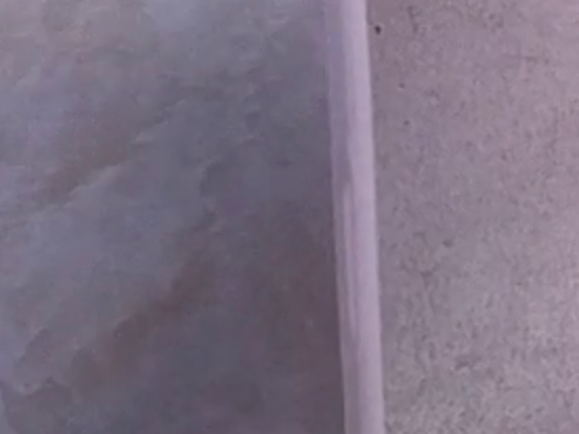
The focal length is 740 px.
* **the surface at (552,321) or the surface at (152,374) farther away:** surface at (152,374)
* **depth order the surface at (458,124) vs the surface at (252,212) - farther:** surface at (252,212)
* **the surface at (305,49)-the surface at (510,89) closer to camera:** surface at (510,89)
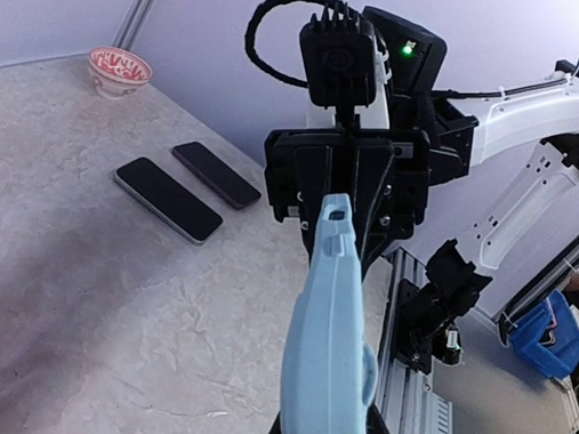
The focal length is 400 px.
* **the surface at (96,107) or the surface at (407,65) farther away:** surface at (96,107)
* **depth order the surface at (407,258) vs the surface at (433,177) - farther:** surface at (407,258)
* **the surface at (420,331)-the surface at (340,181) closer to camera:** surface at (340,181)
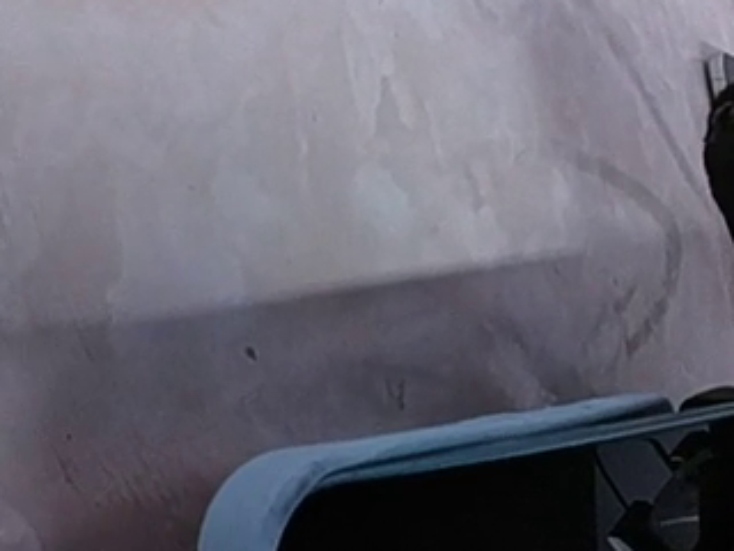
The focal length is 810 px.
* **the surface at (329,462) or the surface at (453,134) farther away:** surface at (453,134)
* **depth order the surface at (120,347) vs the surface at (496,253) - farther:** surface at (496,253)
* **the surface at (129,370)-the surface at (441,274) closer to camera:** surface at (129,370)
